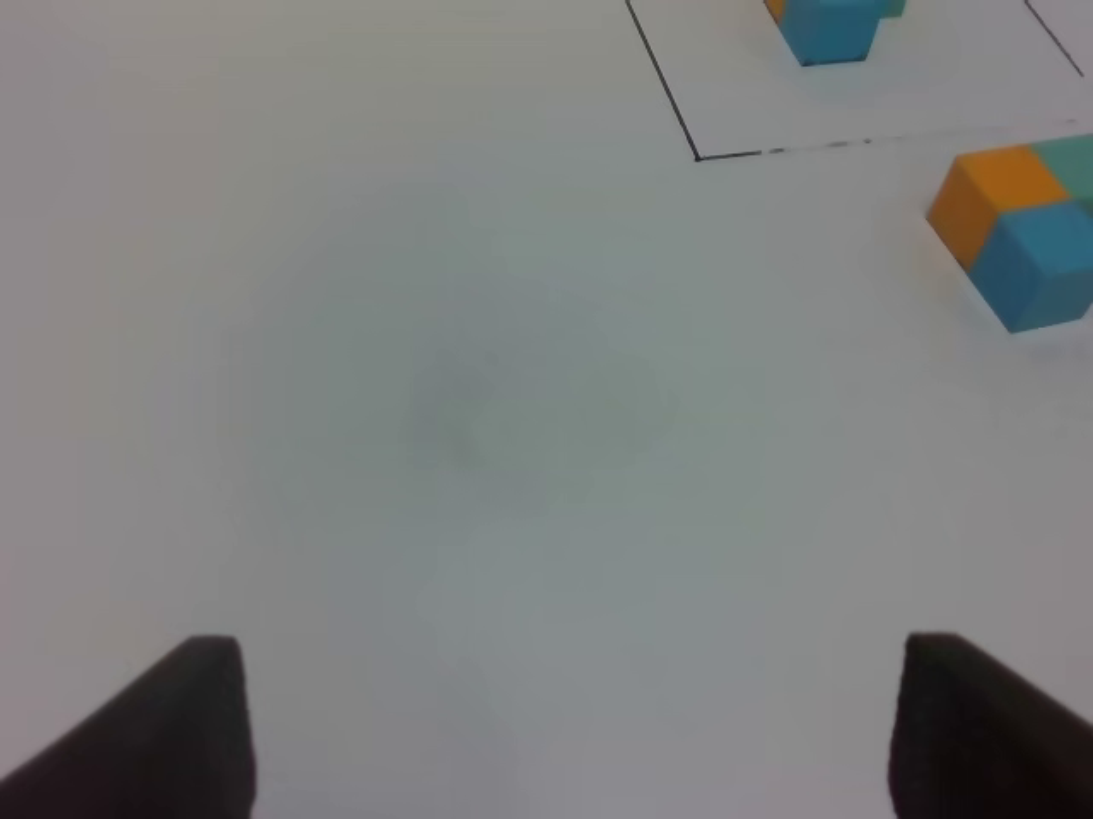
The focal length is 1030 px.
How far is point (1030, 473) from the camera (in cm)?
42.8
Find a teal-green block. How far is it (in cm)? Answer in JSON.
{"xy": [1068, 157], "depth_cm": 49.2}
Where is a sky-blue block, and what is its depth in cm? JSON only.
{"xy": [1034, 265], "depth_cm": 45.0}
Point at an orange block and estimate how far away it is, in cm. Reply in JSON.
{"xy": [987, 183], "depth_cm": 47.9}
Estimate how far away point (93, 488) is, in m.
0.396
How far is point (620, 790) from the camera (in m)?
0.340
